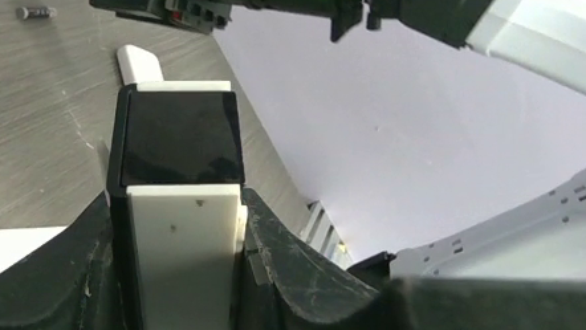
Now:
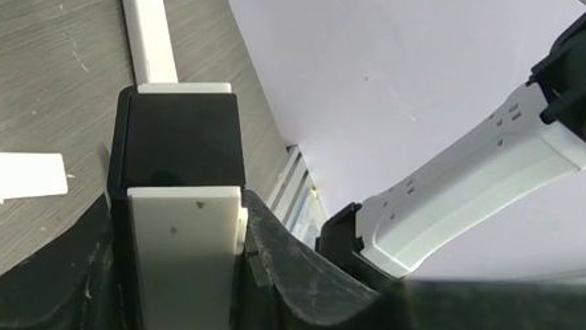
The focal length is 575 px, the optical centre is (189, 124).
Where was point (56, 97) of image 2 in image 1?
[63, 174]
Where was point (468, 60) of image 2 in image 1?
[473, 98]
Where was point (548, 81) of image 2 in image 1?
moved
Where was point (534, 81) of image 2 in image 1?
moved
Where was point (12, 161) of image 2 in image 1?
[23, 236]
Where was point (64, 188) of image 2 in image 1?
hidden
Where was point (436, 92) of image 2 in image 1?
[447, 133]
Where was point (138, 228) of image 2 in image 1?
on the gripper
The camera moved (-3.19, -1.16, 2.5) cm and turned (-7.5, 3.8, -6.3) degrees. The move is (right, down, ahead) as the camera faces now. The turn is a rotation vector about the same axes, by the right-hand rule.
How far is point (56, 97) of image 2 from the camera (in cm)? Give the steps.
Match in image 1: (63, 174)
Lens distortion: small
Without the rotation = (63, 174) rotated by (7.5, -3.8, 6.3) degrees = (22, 82)
Parallax in x = 22 - 56 = -34 px
Pixels from centre = 22 - 189 = -167 px
Depth = (focal length · move right - pixels from centre · move ahead) / parallax = (575 · (-3.19) - (-167) · 2.5) / (-34) = (-1834.25 - (-417.5)) / (-34) = -1416.75 / (-34) = 41.7 cm
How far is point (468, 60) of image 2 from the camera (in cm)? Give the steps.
Match in image 1: (473, 98)
Lens distortion: small
Without the rotation = (473, 98) rotated by (7.5, -3.8, 6.3) degrees = (435, 53)
Parallax in x = 435 - 468 = -33 px
Pixels from centre = 435 - 189 = 246 px
Depth = (focal length · move right - pixels from centre · move ahead) / parallax = (575 · (-3.19) - 246 · 2.5) / (-33) = (-1834.25 - 615) / (-33) = -2449.25 / (-33) = 74.2 cm
